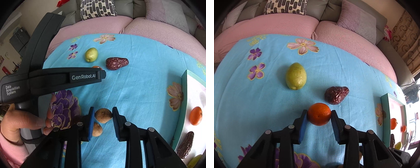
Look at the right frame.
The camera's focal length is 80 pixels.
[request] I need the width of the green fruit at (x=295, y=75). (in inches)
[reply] ~1.4in
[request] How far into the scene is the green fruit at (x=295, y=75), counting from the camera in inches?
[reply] ~4.8in
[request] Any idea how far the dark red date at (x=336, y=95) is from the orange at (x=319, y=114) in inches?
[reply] ~1.8in
